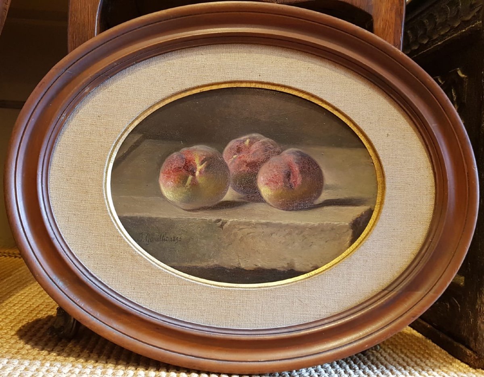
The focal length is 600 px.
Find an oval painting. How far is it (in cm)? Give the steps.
Position in the image: (246, 183)
Edges: (110, 179), (381, 189)
Apparent span = √((381 - 110)² + (189 - 179)²) = 271 px
True span ≈ 30.2 cm
Distance = focal length × true span / apparent span = 600 × 30.2 / 271 = 66.9 cm
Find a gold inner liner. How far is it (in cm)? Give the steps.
Position in the image: (249, 85)
Edges: (106, 174), (382, 180)
Apparent span = √((382 - 106)² + (180 - 174)²) = 276 px
True span ≈ 30.8 cm
Distance = focal length × true span / apparent span = 600 × 30.8 / 276 = 67.0 cm
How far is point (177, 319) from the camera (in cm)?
65.7
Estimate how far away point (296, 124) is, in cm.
67.3
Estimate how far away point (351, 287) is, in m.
0.67
